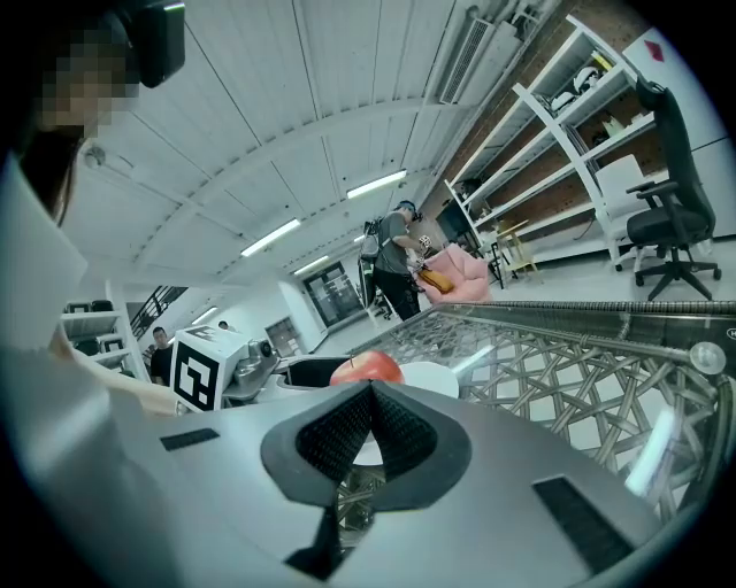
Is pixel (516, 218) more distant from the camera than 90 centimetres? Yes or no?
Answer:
Yes.
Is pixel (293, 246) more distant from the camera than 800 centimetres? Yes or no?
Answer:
No.
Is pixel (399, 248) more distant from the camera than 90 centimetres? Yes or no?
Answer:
Yes.
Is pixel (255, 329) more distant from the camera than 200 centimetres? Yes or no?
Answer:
Yes.
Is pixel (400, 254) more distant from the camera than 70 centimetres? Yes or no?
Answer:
Yes.
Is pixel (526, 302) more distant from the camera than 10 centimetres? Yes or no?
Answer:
Yes.
